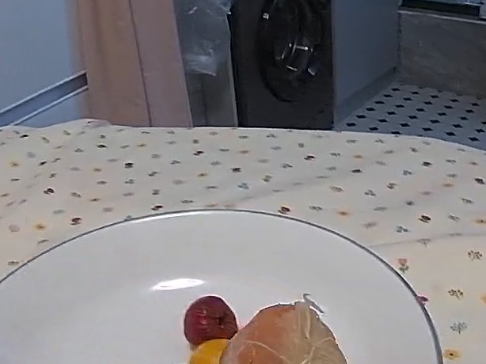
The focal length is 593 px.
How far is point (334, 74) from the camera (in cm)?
217.2
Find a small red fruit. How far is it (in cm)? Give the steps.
Location: (210, 317)
Endpoints: (182, 324), (234, 314)
Size in the image = sqrt((234 - 182)**2 + (324 - 314)**2) = 53 px
Physical size ~ 2.3 cm
Depth = focal length * physical size / size in the image = 593 * 2.3 / 53 = 25.7 cm
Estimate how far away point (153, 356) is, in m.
0.27
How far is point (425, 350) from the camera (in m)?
0.22
